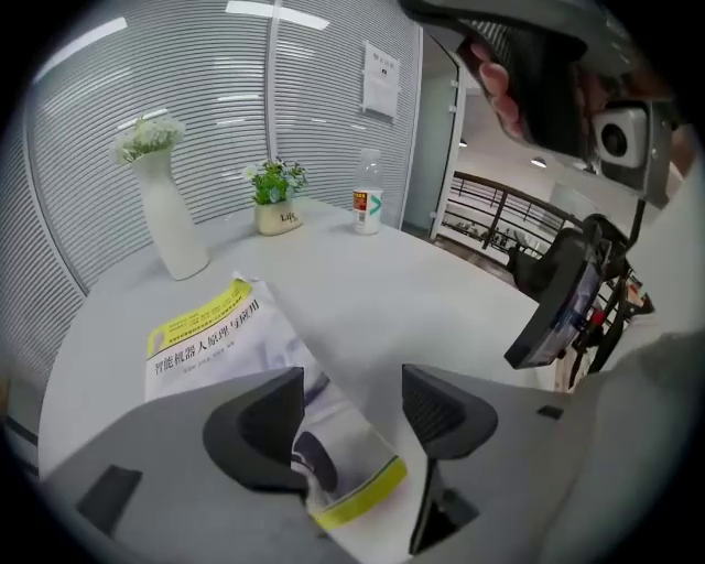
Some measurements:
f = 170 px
Relative to the camera, the book at (210,335) sits at a depth of 0.150 m.
Seen from the camera, the spot at (434,181) lies at a depth of 1.863 m.
Straight-line distance, the spot at (434,181) to the book at (210,335): 2.526 m.
In this photo, of the spot at (279,318) and the spot at (377,131), the one closer to the camera is the spot at (279,318).
The spot at (459,241) has a depth from the camera of 2.108 m.
The real-world distance between the spot at (412,206) and the spot at (377,131) is approximately 1.444 m.
